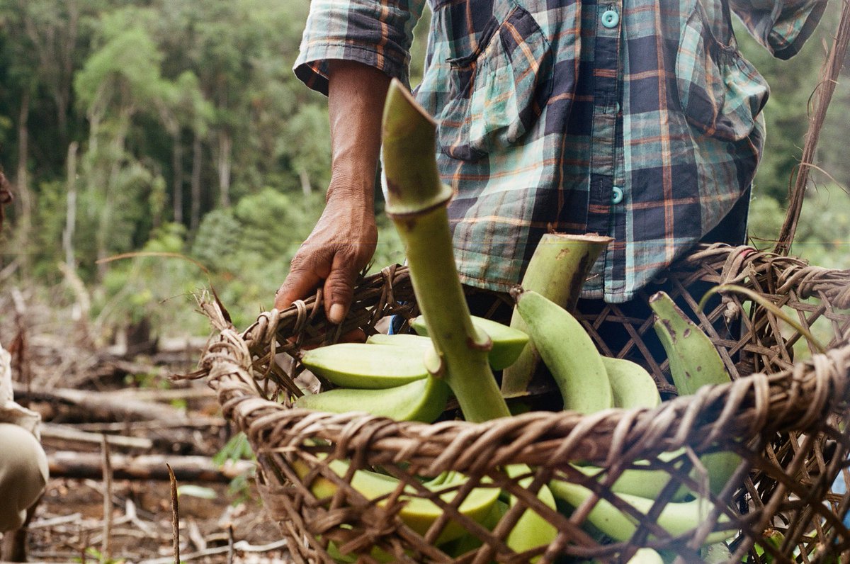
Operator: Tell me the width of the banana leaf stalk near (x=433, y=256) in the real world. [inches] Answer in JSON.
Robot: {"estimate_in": 1.6}
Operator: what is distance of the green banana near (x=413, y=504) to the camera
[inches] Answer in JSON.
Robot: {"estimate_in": 34.3}
